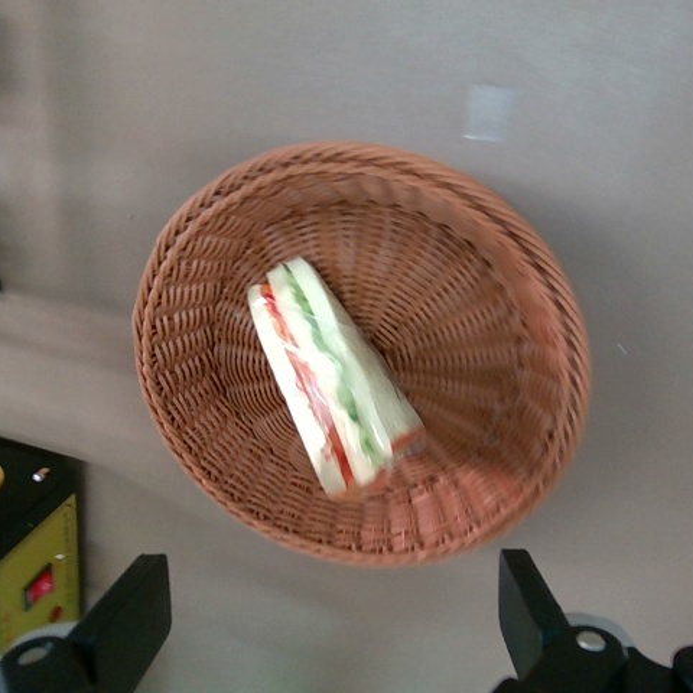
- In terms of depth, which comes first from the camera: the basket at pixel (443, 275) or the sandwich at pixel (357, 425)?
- the sandwich
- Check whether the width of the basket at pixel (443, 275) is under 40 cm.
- yes
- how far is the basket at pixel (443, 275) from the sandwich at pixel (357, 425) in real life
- 12.1 cm
